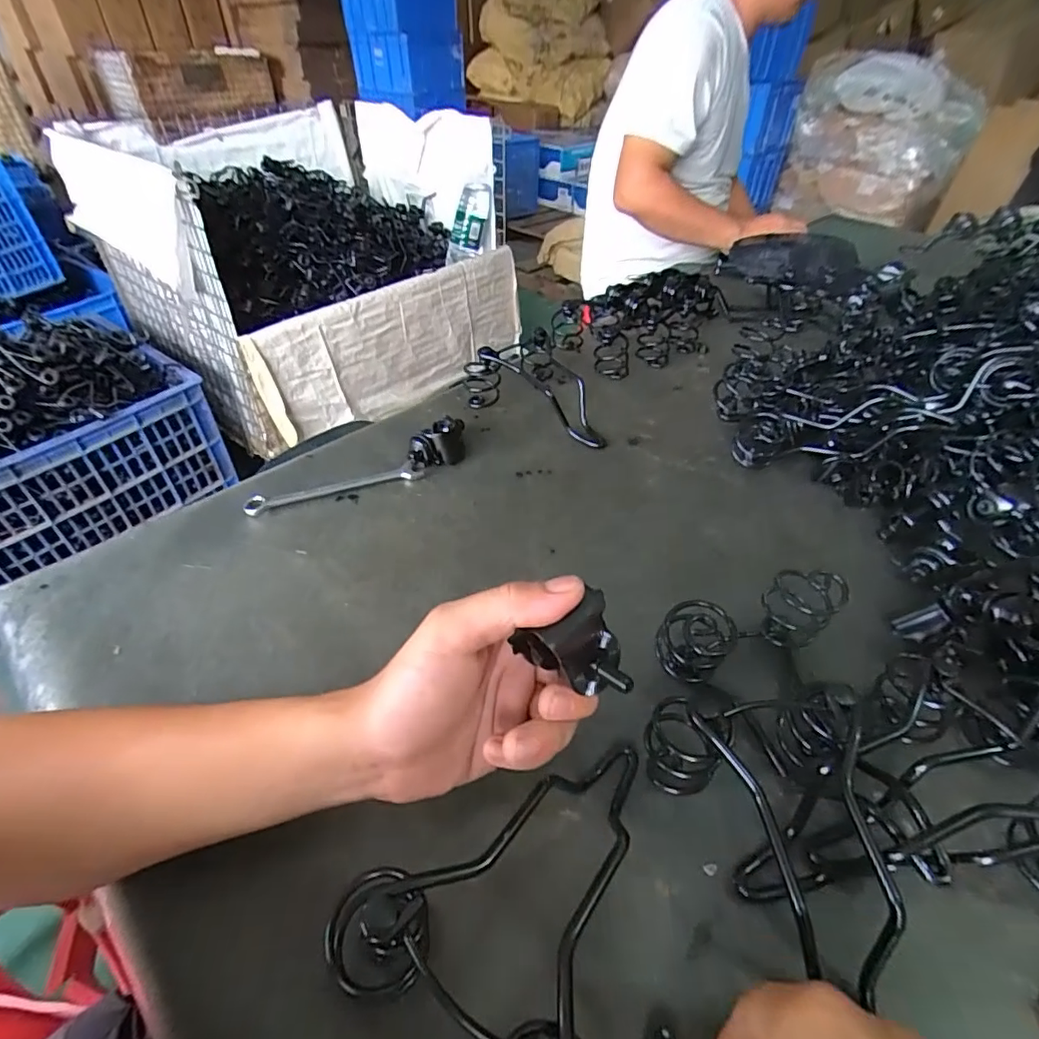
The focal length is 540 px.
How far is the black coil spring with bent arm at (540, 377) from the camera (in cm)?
61.8
